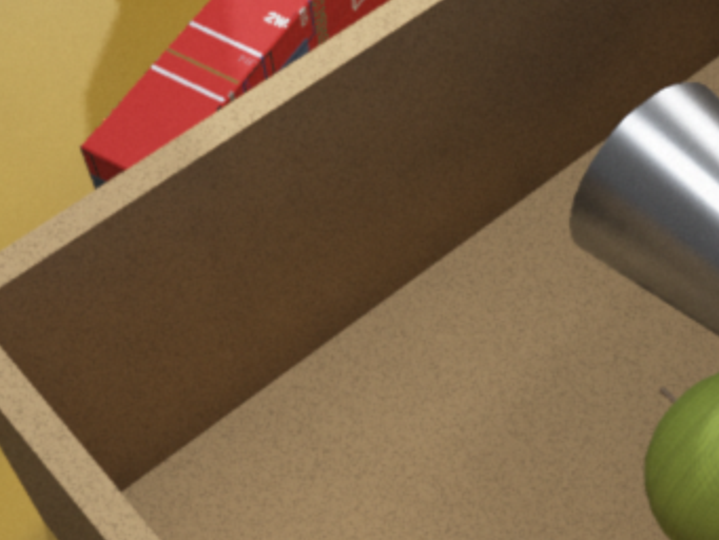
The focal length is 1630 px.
- Work out whether the spot at pixel column 635, row 20 or the cup located at column 696, row 216 is the more distant one.
- The spot at pixel column 635, row 20
- Work out whether the spot at pixel column 648, row 524 or the spot at pixel column 49, row 441 is the more distant one.
- The spot at pixel column 648, row 524
- Work out whether the spot at pixel column 618, row 114 or the spot at pixel column 713, row 416 is the more distant one.
- The spot at pixel column 618, row 114
- Let me know the depth of the spot at pixel column 254, row 448.
- 683 mm
- i need the depth for the spot at pixel column 595, row 218
- 630 mm
- What's the spatial distance between the cup located at column 696, row 216 and the spot at pixel column 49, row 441?
- 251 mm
